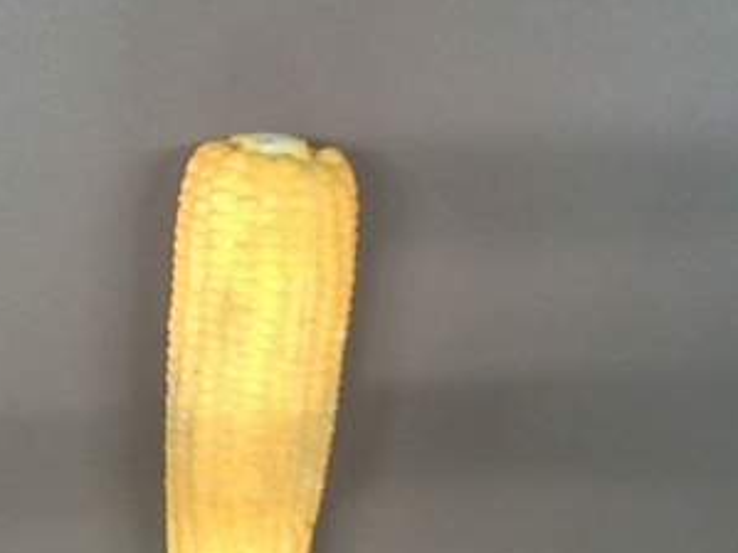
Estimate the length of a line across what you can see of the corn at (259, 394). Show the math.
True size ≈ 4.8 cm
Opposite edges: (168, 387), (335, 401)
Size in the image = sqrt((335 - 168)^2 + (401 - 387)^2) = 168 px
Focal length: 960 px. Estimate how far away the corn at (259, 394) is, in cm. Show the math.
Distance from the camera = focal length * true size / size in the image = 960 * 4.8 / 168 = 27.4 cm
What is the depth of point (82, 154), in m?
0.289
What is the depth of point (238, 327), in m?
0.261
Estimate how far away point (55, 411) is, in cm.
30.6
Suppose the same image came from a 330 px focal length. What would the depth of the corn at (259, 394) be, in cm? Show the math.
Distance from the camera = focal length * true size / size in the image = 330 * 4.8 / 168 = 9.4 cm
